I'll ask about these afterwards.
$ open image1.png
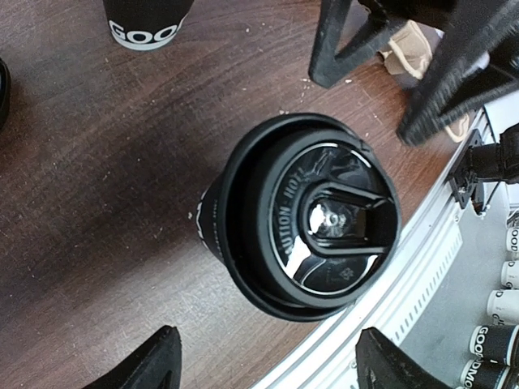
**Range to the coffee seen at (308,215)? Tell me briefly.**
0.097 m, roughly.

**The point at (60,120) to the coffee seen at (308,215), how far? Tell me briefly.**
It comes to 0.189 m.

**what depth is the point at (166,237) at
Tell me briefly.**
The depth is 0.189 m.

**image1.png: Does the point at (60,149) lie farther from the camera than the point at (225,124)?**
No

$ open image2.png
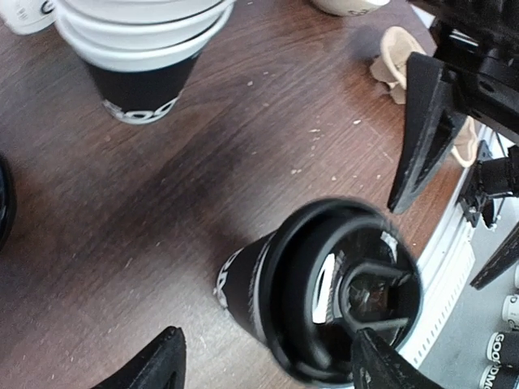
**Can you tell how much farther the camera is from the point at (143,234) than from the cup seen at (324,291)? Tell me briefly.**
Around 0.087 m, I think.

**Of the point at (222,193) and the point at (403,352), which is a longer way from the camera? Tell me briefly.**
That's the point at (403,352).

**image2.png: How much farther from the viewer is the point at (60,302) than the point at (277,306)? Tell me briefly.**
The point at (60,302) sits 0.052 m further back.

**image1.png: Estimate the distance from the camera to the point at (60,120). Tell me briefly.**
0.156 m, roughly.

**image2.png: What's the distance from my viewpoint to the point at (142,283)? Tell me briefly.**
It's 0.181 m away.

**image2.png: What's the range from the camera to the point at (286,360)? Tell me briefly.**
I'd say 0.092 m.

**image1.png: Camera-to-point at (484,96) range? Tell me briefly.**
I'd estimate 0.081 m.

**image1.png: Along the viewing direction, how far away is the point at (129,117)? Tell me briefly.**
It's about 0.180 m away.

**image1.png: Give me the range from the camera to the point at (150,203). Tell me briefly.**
Depth: 0.186 m.

